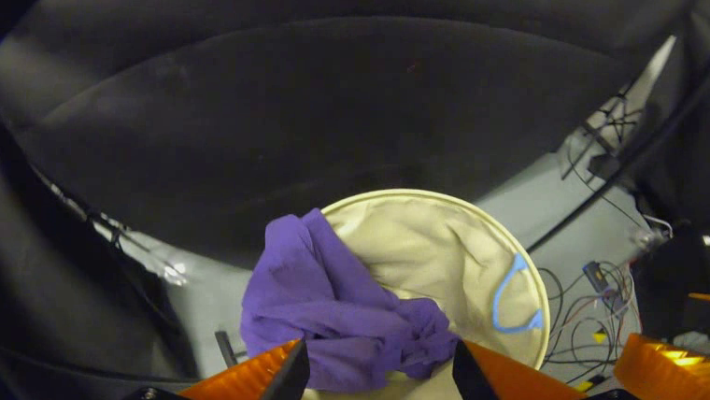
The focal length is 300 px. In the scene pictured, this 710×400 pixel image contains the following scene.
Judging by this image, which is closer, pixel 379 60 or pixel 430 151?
pixel 379 60

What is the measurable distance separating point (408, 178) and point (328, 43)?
1.287 ft

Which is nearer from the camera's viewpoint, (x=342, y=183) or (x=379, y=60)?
(x=379, y=60)

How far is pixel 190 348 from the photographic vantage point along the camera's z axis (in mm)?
649

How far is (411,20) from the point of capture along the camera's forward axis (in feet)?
1.101

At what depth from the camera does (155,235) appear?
1.756ft

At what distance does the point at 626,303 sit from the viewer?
794 millimetres

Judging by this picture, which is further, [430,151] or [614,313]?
[614,313]

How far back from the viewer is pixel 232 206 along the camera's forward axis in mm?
547

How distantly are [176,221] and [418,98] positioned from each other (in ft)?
1.719

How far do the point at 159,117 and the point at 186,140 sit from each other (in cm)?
6.3

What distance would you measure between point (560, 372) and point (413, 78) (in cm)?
110.0

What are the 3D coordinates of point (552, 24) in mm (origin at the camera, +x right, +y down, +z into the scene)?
(317, -348, 337)

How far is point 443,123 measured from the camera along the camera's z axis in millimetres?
536

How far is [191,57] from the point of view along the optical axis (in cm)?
29.5

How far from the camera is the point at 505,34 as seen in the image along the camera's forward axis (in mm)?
363

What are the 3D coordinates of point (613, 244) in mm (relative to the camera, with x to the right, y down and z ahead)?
(1125, 200, 934)
